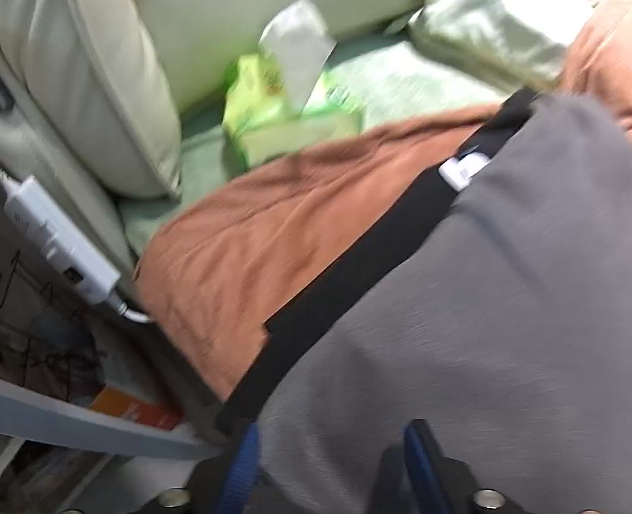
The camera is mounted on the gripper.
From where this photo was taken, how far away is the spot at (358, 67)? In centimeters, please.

39.4 cm

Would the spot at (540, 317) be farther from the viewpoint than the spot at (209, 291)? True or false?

false

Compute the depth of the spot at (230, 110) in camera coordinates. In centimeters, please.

27.3 cm

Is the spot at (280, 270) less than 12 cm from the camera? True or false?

false

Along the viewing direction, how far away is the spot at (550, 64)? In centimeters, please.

31.3 cm

